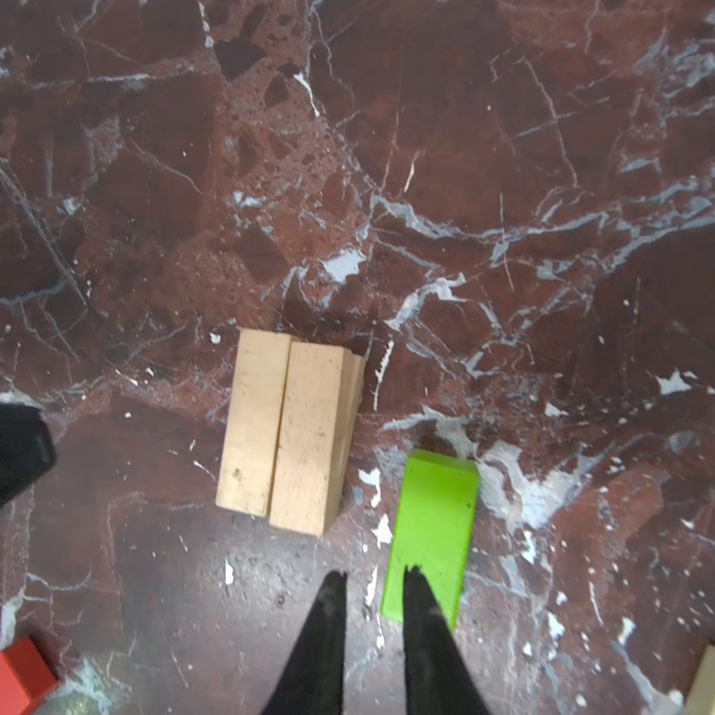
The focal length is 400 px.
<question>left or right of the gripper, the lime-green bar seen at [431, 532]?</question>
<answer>I'm going with right.</answer>
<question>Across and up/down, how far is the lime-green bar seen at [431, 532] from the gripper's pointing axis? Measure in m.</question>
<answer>Go 0.026 m to the right and 0.042 m down.</answer>
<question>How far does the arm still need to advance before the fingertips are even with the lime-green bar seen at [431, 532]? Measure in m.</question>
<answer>Approximately 0.053 m.</answer>
